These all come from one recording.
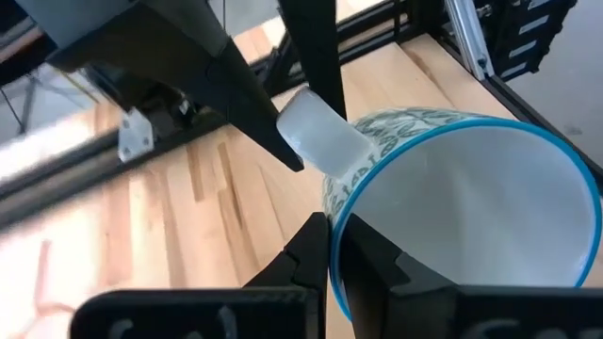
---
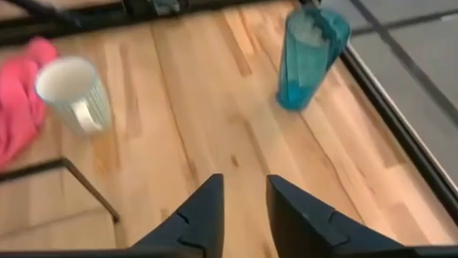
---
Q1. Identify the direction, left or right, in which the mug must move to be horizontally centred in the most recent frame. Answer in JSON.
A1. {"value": "right"}

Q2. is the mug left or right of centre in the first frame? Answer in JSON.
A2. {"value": "right"}

